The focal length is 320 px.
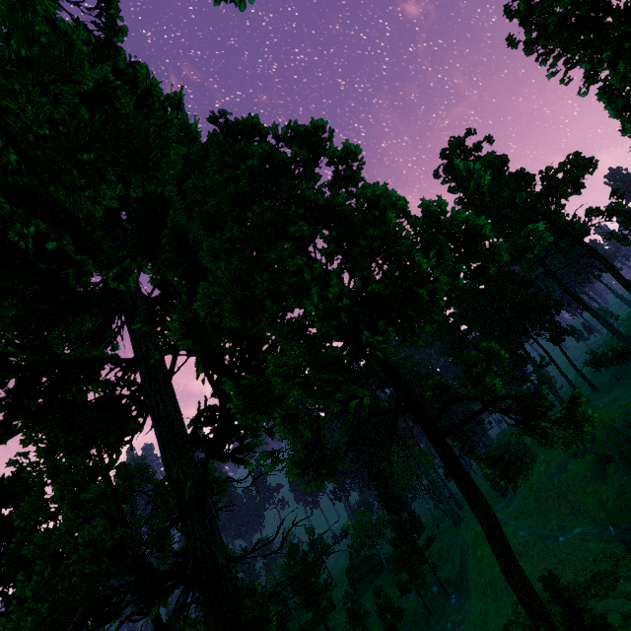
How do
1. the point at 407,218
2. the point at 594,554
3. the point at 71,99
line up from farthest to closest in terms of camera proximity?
1. the point at 594,554
2. the point at 407,218
3. the point at 71,99

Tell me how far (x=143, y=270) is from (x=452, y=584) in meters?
54.4

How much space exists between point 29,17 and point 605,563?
41.1 metres

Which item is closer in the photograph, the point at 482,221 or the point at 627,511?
the point at 482,221

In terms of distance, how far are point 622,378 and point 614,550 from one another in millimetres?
31208

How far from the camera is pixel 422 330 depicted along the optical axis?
6.66 metres

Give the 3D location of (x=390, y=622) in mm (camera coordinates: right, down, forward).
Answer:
(6895, 28078, 28844)

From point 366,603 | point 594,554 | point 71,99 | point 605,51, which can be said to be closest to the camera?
point 71,99

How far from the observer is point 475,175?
6039 mm

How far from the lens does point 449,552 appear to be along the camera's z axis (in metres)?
47.4

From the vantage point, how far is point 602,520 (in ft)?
94.9

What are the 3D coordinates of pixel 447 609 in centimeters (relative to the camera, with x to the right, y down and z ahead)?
(1580, 3533, 3788)

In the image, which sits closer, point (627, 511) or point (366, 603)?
point (627, 511)

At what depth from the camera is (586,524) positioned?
2969 centimetres

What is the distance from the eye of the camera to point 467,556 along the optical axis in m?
38.7

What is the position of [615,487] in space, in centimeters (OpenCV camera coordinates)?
(2779, 1592, 2920)

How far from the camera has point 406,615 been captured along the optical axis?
40969 millimetres

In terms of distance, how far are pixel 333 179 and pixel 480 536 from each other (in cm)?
4382

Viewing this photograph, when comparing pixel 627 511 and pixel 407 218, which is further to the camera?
pixel 627 511

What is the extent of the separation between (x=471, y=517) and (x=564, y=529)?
1241cm

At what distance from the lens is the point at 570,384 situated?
152 ft

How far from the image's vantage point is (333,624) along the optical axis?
51969 millimetres

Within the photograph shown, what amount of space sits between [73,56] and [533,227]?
9218mm
